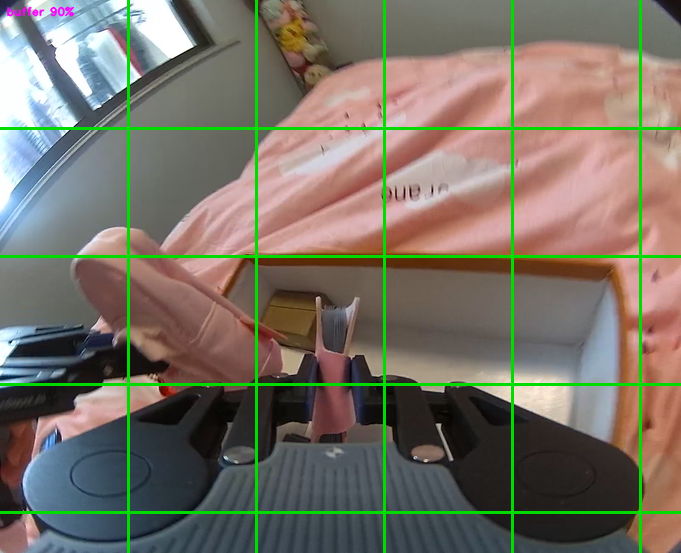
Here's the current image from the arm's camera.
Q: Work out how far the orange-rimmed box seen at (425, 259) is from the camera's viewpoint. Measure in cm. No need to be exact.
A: 20 centimetres
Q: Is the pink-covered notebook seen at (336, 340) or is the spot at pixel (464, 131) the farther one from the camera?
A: the spot at pixel (464, 131)
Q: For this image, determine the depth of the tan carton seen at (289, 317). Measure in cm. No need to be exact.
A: 28 centimetres
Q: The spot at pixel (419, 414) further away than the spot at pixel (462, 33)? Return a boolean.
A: false
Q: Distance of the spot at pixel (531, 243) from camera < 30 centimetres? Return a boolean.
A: true
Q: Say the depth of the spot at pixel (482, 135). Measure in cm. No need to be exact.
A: 28 centimetres
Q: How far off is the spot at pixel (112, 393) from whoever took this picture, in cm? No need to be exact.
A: 30 centimetres
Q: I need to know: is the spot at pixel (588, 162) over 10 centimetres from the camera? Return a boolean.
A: true
